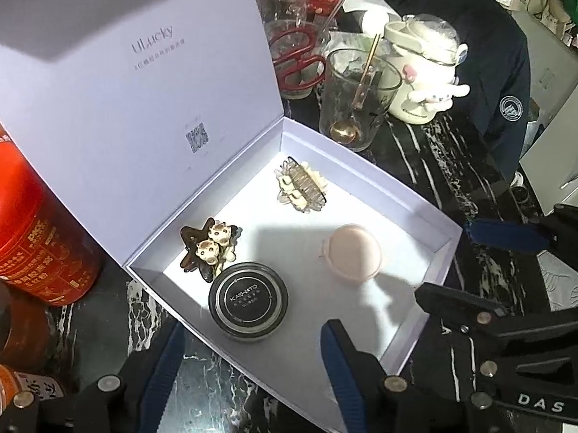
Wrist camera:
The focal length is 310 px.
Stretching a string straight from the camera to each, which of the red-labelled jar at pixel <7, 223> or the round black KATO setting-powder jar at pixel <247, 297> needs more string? the round black KATO setting-powder jar
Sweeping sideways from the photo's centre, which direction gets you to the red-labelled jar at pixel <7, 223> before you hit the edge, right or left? left
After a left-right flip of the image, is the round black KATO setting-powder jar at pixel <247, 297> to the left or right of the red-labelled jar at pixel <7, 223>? left
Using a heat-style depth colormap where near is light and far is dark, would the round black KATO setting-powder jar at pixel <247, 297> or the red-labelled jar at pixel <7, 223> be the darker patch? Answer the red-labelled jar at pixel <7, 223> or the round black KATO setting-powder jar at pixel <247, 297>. the round black KATO setting-powder jar
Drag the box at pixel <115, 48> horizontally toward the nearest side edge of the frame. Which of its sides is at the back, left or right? right
